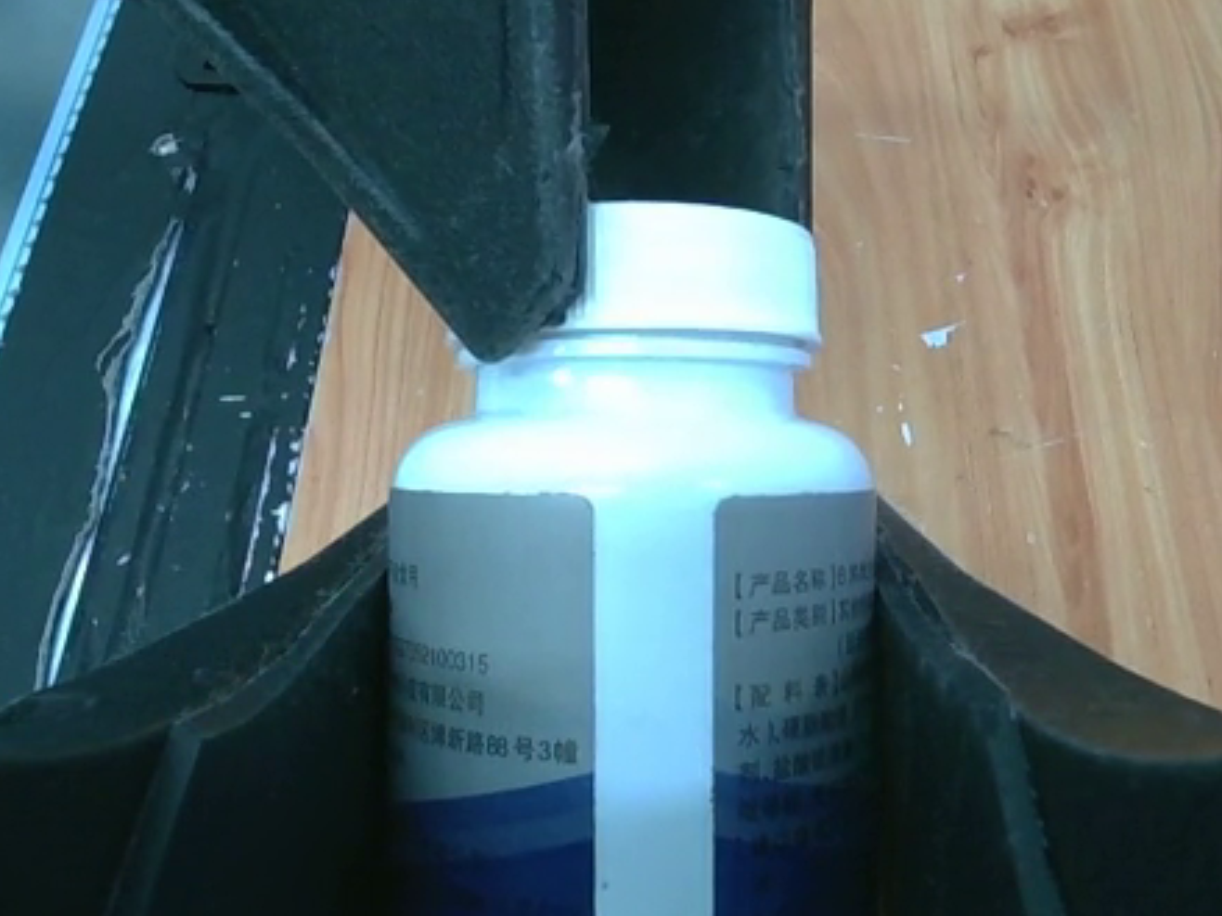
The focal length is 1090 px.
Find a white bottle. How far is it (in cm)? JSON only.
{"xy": [633, 739], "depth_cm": 8.8}
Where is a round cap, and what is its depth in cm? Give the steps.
Location: (672, 265)
Edges: (686, 330), (691, 205)
Size in the image = √((691 − 686)² + (330 − 205)²) = 125 px
Physical size ≈ 1.2 cm
Distance from the camera = focal length × physical size ÷ size in the image = 1090 × 1.2 ÷ 125 = 10.5 cm
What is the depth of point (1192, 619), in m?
0.35
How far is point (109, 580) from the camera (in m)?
0.35
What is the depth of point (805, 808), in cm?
9.3
